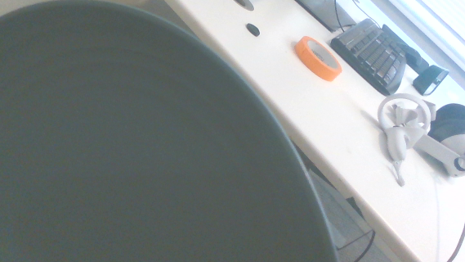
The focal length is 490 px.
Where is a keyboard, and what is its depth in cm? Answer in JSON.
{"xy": [374, 53], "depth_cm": 127.1}
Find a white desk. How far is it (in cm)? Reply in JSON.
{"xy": [311, 85], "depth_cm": 90.3}
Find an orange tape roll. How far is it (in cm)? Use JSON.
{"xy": [319, 56], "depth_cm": 102.3}
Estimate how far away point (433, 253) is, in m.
0.721
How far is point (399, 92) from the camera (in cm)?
127.4
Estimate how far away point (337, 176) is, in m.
0.714
